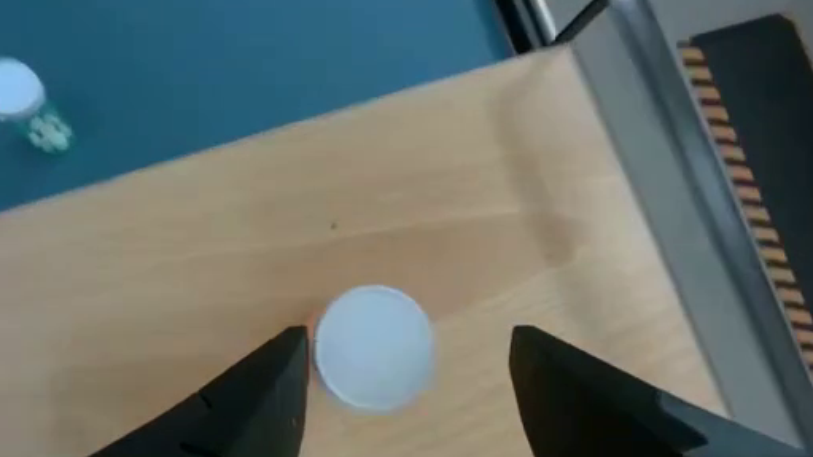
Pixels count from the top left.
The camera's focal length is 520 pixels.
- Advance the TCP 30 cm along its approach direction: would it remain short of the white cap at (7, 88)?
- No.
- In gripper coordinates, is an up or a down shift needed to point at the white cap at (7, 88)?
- Up.
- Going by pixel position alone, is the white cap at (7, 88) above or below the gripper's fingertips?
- Above.
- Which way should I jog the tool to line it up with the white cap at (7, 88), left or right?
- Left.
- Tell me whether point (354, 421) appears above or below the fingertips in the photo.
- Below.
